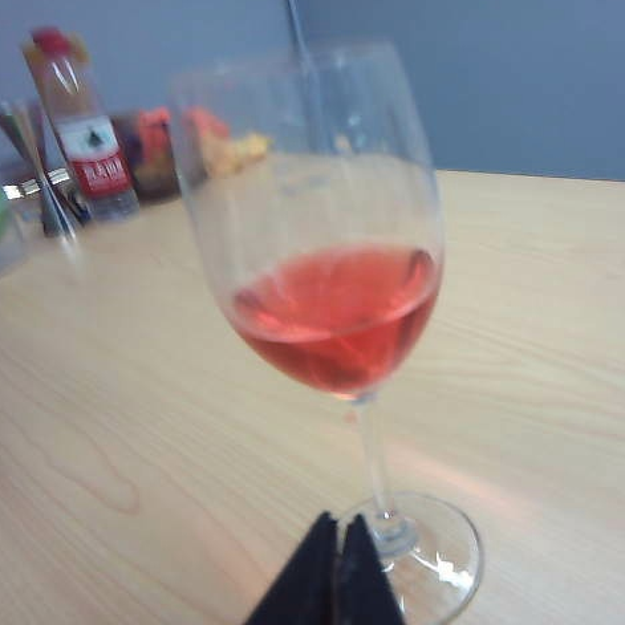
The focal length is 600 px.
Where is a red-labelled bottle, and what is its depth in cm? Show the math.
Location: (82, 126)
Edges: (54, 133), (105, 114)
Span in pixels = √((105 − 54)² + (133 − 114)²) = 54 px
Real span ≈ 7.0 cm
Depth = focal length × real span ÷ span in pixels = 600 × 7.0 ÷ 54 = 77.8 cm
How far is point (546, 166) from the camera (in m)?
2.040
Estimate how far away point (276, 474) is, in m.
0.332
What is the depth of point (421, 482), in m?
0.311
